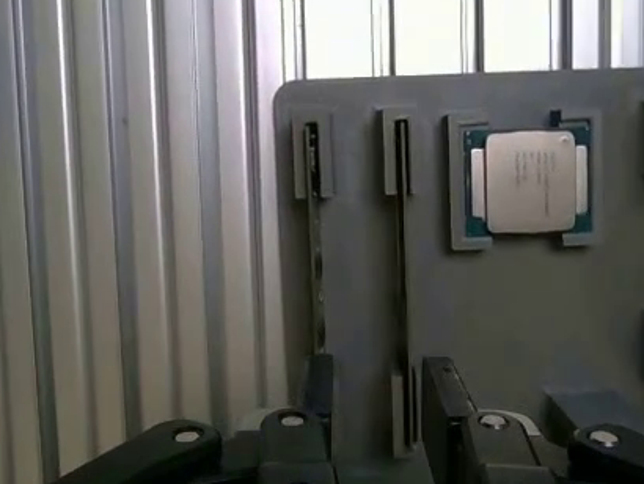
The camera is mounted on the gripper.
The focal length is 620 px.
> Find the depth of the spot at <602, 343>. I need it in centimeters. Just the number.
27.8
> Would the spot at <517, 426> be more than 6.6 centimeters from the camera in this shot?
Yes.
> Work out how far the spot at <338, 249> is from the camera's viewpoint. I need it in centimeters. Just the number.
27.4
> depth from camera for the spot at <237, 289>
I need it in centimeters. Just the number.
28.4
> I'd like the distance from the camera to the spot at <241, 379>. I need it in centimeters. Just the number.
28.9
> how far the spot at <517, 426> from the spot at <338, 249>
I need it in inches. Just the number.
6.6
